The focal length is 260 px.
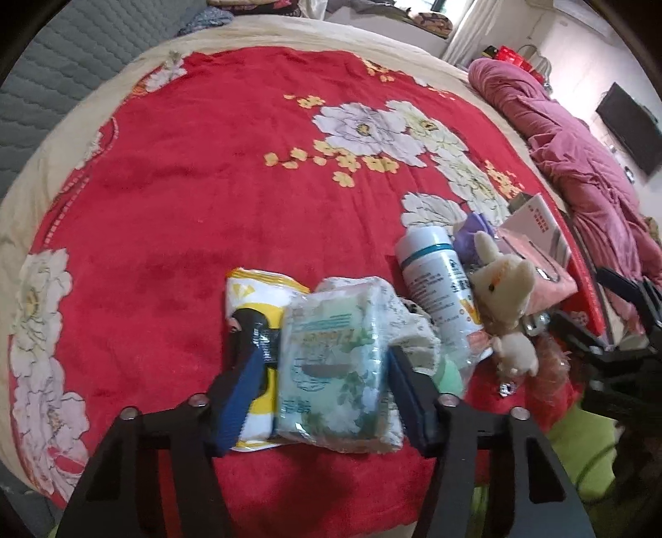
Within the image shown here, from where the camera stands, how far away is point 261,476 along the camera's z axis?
0.117 metres

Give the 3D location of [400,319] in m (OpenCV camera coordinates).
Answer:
(0.038, 0.019, 0.125)

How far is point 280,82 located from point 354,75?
174mm

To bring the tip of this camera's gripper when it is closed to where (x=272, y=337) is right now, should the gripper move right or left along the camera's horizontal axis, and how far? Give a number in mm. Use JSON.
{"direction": "left", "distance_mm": 29}

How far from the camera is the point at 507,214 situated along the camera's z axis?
311mm

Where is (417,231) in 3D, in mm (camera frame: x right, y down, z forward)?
(71, -40, 187)

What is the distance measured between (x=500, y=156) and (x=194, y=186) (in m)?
0.590

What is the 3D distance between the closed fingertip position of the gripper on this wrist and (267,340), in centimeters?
3.2

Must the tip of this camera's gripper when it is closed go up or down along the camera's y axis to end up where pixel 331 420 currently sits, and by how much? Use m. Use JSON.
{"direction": "down", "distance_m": 0.026}

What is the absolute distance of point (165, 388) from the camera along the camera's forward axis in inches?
4.94

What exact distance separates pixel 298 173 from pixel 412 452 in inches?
10.05

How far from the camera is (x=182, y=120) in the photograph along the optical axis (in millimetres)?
240

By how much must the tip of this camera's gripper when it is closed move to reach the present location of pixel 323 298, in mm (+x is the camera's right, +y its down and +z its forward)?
(-1, -27, 2)

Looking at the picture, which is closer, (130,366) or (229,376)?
(229,376)

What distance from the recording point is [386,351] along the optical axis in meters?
0.110

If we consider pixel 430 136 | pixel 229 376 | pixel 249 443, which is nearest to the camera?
pixel 229 376

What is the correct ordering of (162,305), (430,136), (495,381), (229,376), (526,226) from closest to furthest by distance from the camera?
(229,376)
(162,305)
(495,381)
(526,226)
(430,136)

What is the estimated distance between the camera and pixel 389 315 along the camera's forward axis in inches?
4.70

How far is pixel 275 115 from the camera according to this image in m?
0.277

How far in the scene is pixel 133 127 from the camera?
0.222 metres

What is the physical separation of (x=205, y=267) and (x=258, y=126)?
19.9 cm

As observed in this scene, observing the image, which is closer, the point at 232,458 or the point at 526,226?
the point at 232,458

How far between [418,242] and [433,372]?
105 millimetres

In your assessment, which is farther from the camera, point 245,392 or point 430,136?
point 430,136

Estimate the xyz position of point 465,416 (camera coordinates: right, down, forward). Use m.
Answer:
(0.044, 0.042, 0.064)

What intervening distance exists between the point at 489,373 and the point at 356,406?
0.479ft

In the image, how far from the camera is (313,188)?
225mm
